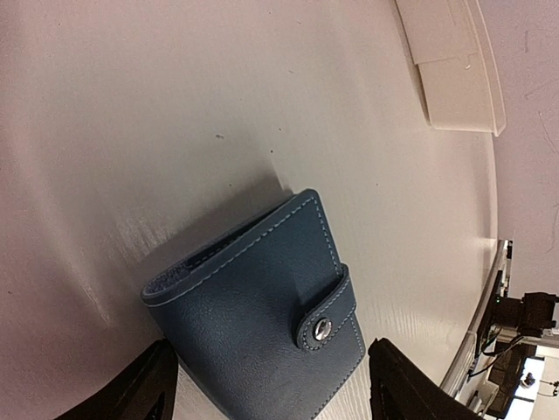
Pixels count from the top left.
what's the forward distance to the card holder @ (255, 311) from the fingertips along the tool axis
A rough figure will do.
9 mm
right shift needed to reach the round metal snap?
yep
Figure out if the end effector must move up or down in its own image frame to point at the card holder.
up
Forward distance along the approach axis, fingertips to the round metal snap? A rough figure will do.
18 mm
